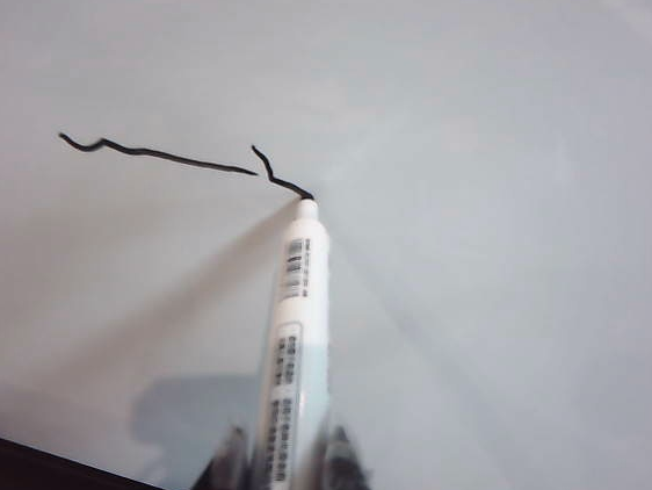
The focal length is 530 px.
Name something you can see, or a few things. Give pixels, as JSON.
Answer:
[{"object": "pen", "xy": [292, 329]}]

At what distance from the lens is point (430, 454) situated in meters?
0.246

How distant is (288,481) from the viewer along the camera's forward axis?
0.082 meters

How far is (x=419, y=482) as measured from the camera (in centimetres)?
25.7

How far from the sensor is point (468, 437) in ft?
0.779

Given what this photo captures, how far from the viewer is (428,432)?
0.240 meters

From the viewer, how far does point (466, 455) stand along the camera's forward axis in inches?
9.56
